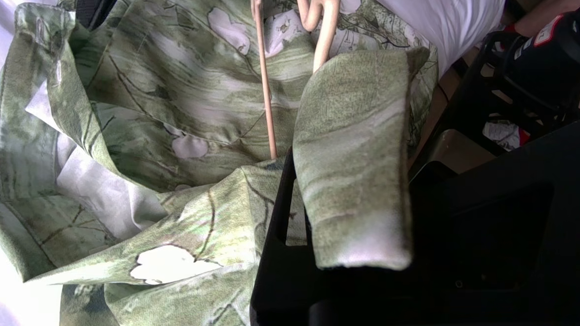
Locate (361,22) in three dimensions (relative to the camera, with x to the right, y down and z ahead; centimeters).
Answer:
(8.0, -15.8, 35.9)

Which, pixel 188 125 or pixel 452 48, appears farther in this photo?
pixel 452 48

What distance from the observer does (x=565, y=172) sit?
0.158 metres

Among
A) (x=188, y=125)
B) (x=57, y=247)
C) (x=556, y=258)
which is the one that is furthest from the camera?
(x=188, y=125)

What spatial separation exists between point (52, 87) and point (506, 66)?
1.575 ft

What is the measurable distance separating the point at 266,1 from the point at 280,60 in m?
0.067

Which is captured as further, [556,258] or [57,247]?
[57,247]

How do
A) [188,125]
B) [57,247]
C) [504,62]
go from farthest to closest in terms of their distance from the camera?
1. [504,62]
2. [188,125]
3. [57,247]

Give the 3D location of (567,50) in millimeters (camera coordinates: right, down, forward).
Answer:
(301, -122, 345)

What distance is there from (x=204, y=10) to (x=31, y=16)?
116 mm

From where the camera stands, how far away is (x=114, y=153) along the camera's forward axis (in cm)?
18.8

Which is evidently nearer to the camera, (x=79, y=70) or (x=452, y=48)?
(x=79, y=70)

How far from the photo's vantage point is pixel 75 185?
0.205 m

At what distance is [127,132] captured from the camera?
0.195 metres

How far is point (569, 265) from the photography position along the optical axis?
0.126 metres

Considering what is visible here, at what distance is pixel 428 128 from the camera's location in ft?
1.409

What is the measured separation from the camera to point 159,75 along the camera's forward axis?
8.62 inches

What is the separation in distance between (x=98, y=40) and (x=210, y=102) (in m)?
0.079

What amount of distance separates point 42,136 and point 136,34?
91mm

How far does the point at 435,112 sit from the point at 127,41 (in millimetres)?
388

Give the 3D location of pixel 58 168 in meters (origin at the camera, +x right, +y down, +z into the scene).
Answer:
(-0.150, 0.003, 0.207)

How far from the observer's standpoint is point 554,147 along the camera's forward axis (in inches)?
6.94

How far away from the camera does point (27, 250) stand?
0.169 m
